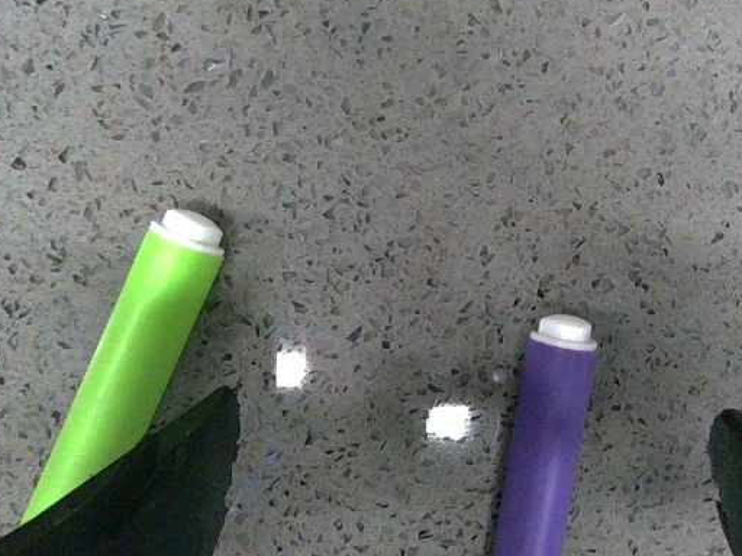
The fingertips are 2.9 cm off the countertop.
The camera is 12.7 cm above the countertop.
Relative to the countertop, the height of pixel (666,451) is 0.0 cm.
